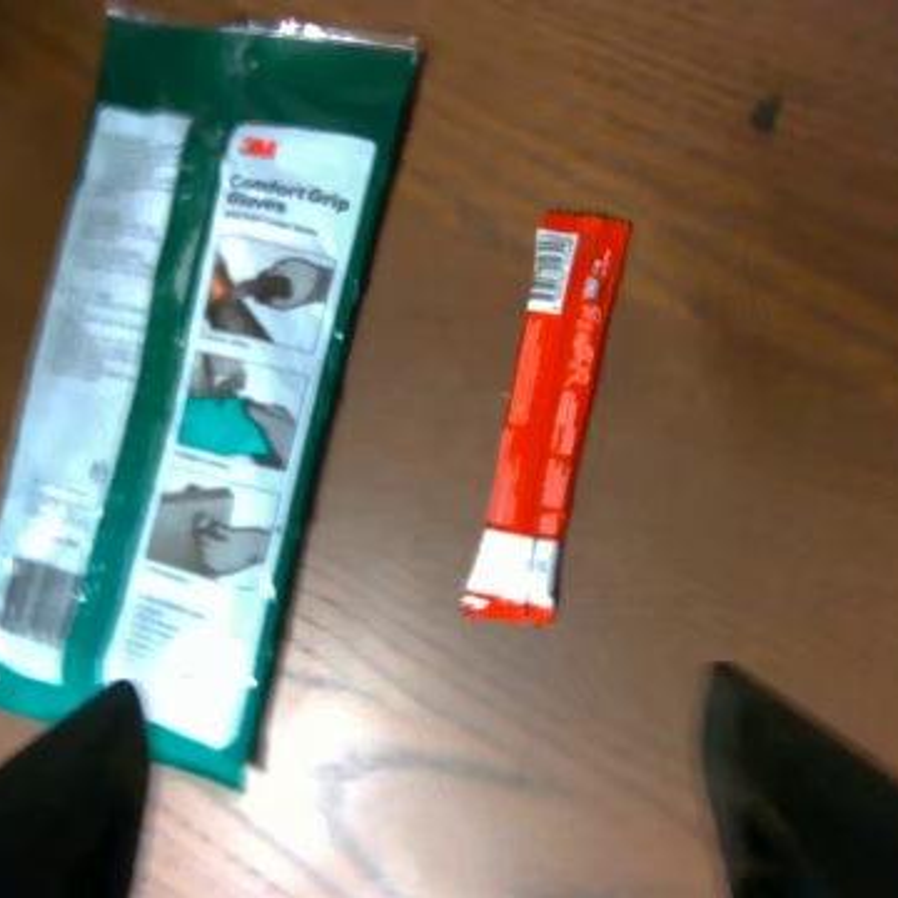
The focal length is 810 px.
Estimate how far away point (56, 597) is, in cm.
33.2
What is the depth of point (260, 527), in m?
0.310
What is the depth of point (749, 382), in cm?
29.4
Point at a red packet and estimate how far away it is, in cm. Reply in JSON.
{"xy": [510, 589], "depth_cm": 30.8}
